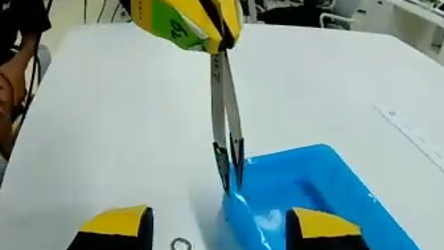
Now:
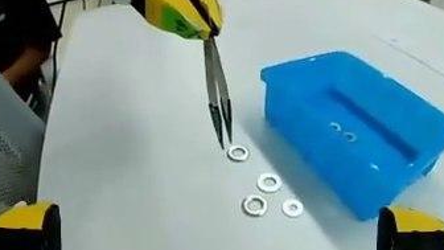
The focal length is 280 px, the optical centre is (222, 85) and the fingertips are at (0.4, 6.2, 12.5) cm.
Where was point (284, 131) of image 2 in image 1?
[237, 230]
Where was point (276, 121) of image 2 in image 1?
[232, 216]
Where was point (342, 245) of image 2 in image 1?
out of view
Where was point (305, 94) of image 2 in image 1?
[272, 189]
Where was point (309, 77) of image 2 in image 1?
[282, 170]
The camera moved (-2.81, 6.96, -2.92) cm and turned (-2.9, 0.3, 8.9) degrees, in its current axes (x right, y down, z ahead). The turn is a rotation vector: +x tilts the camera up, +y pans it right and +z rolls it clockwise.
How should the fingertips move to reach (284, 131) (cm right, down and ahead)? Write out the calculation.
Same point in image 1: (237, 230)
Lens distortion: too large to triangulate
Depth by eye ≈ 25.5 cm
Right of the camera ≈ 5.9 cm
Down from the camera ≈ 4.4 cm
Offset = (right, down, depth) - fingertips = (5.9, 4.4, 25.5) - (0.4, 6.2, 12.5) = (5.5, -1.8, 13.0) cm
Between the fingers? no
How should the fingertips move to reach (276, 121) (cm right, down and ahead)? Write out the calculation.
Same point in image 1: (232, 216)
Lens distortion: too large to triangulate
Depth by eye ≈ 26.3 cm
Right of the camera = (x - centre x) × depth / focal length = (276 - 222) × 26.3 / 280 = 5.1 cm
Down from the camera = (y - centre y) × depth / focal length = (121 - 85) × 26.3 / 280 = 3.4 cm
Offset = (right, down, depth) - fingertips = (5.1, 3.4, 26.3) - (0.4, 6.2, 12.5) = (4.7, -2.8, 13.8) cm
Between the fingers? no
